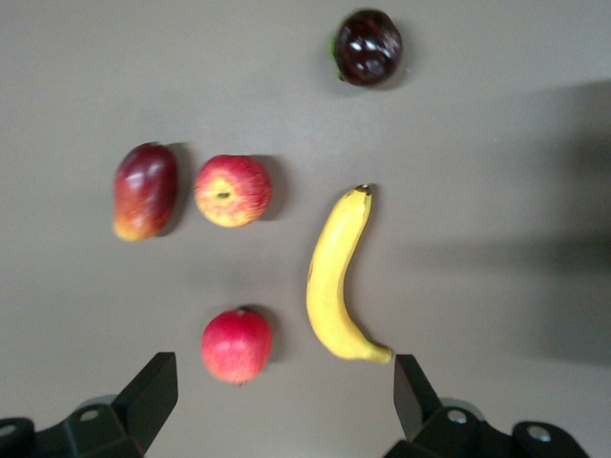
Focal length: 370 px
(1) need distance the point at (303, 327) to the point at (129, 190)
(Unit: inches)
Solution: ~10 inches.
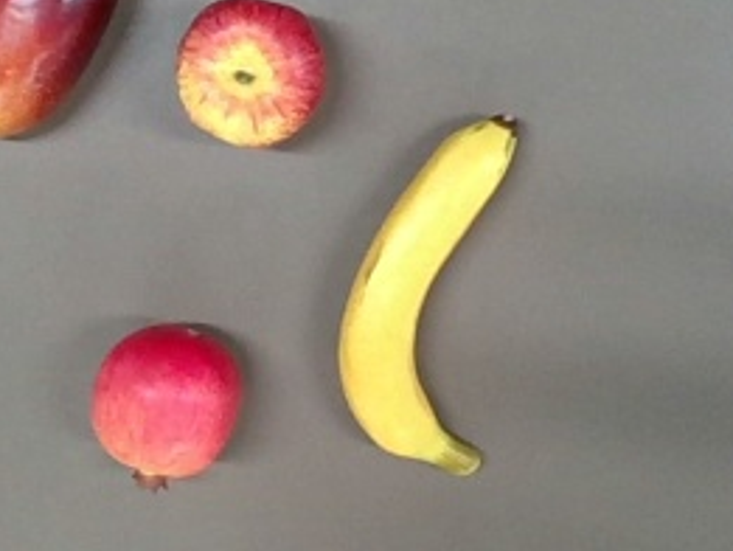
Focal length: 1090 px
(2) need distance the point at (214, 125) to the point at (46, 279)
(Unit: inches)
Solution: ~6 inches.
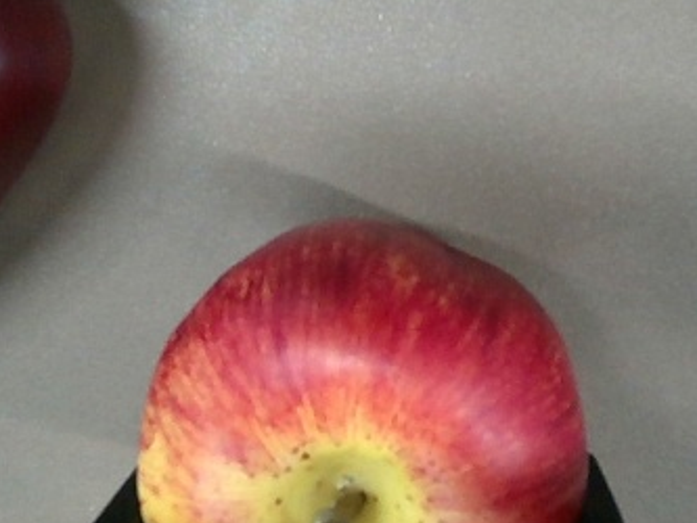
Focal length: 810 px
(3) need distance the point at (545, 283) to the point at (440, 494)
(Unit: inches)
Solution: ~3 inches.
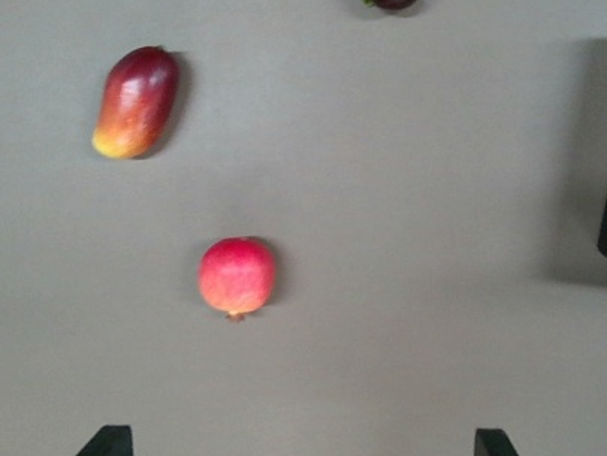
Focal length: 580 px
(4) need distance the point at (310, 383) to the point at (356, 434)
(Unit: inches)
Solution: ~3 inches.
